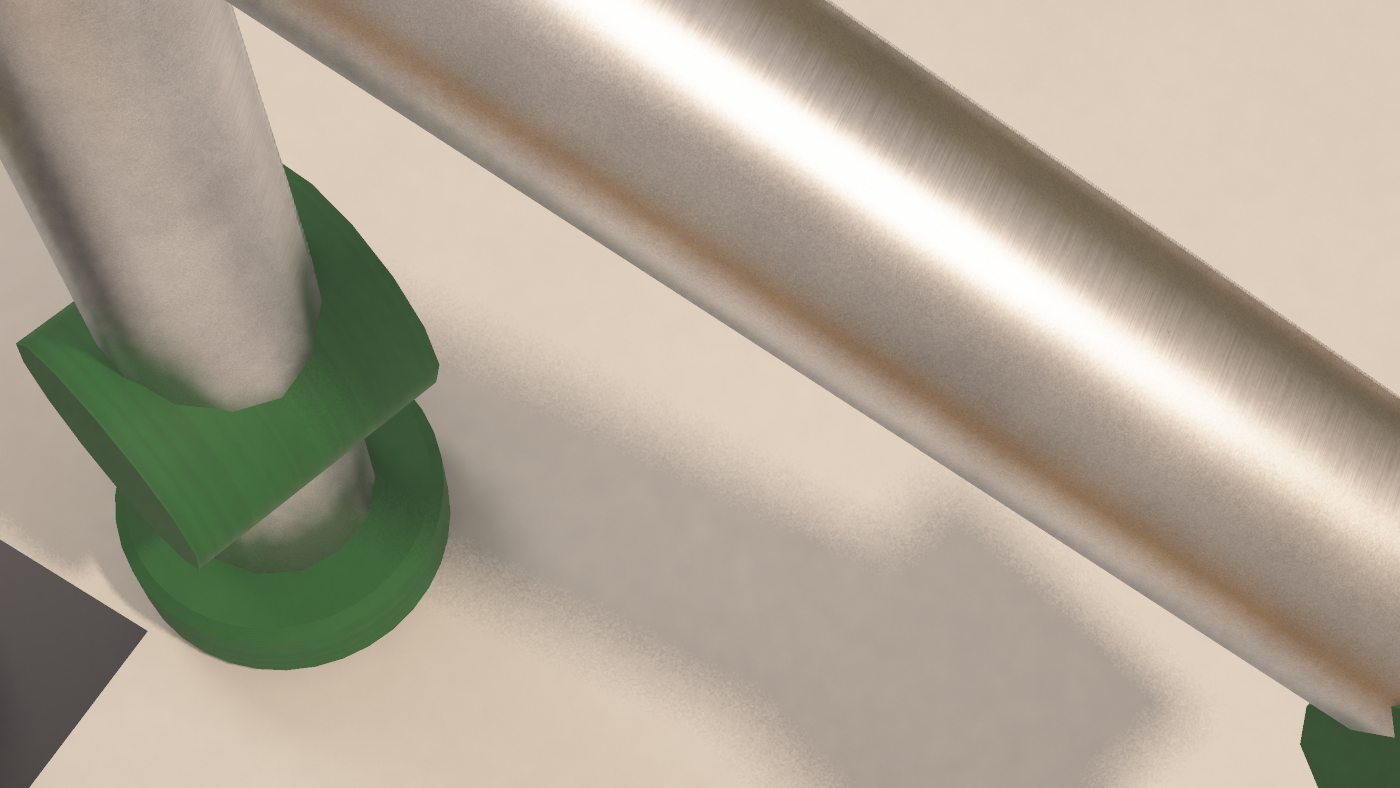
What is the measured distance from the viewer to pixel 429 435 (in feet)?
2.550

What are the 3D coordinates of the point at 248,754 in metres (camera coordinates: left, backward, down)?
(0.153, -0.761, 0.122)

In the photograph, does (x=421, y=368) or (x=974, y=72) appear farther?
(x=974, y=72)

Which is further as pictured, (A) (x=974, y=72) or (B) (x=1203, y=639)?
(A) (x=974, y=72)

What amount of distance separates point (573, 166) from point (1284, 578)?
16.5 cm

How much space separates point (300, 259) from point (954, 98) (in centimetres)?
24.2

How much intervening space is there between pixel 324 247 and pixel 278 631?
0.509 ft

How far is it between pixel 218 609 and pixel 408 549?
0.215 ft

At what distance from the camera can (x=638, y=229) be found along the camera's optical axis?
43.1 cm

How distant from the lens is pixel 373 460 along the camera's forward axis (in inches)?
30.33

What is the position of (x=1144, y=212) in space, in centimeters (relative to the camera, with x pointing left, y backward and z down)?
(-17.0, -85.9, -6.9)

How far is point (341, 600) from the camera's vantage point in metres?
0.749

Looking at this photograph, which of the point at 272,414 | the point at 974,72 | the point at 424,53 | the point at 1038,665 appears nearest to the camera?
the point at 424,53

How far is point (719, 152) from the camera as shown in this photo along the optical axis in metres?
0.417

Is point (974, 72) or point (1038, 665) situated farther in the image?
point (974, 72)

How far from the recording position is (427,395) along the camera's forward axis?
2.690 feet

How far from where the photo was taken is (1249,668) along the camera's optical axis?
78.1 centimetres

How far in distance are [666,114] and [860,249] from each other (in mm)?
45

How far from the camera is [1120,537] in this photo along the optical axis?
456 millimetres

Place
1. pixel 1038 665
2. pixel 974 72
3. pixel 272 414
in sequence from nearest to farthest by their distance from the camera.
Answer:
pixel 272 414, pixel 1038 665, pixel 974 72

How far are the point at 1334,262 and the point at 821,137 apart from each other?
1.582 ft

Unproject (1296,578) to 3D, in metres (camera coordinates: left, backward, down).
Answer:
(-0.120, -0.453, 0.037)

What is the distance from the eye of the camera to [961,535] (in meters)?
0.800
